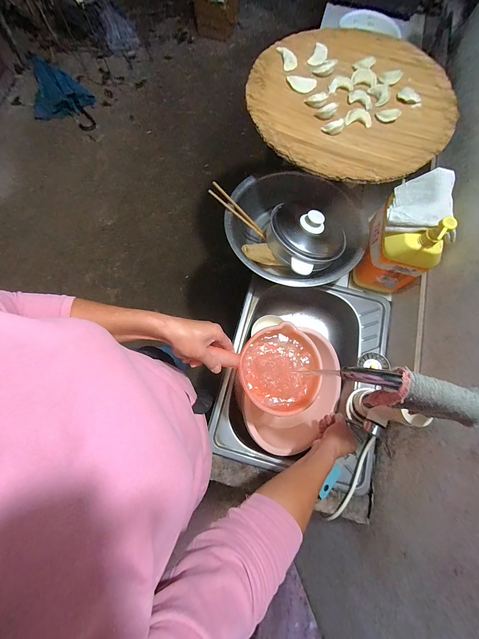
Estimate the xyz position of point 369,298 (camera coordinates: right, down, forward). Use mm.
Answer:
(386, -60, 753)

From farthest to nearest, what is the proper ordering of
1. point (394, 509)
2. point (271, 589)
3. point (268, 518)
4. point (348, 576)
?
1. point (348, 576)
2. point (394, 509)
3. point (268, 518)
4. point (271, 589)

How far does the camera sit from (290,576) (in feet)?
3.89

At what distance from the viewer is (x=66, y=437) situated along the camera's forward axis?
197mm

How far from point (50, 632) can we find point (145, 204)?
1.81 m

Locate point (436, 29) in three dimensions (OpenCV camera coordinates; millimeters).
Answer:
(782, -1150, 1006)

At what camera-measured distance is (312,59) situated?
713mm

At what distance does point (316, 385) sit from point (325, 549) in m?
0.54

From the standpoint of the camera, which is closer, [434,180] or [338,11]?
[434,180]

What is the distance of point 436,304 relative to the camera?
1.919 feet

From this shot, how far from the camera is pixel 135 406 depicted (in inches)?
9.88

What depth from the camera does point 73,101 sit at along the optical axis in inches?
68.28

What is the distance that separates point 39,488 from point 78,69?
2.80m

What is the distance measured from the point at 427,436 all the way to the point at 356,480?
21.0 centimetres

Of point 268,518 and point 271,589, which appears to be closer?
point 271,589

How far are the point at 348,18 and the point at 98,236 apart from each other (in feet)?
5.25

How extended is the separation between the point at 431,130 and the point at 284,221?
1.383 feet

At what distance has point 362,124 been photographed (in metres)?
0.66

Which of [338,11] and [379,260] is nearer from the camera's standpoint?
[379,260]

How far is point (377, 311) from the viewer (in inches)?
29.29

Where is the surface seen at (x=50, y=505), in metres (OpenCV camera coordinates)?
(-0.122, 0.120, 0.167)

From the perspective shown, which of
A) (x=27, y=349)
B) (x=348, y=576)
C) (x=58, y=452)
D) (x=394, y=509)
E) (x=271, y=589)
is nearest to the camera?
(x=58, y=452)

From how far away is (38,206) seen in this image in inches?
64.48
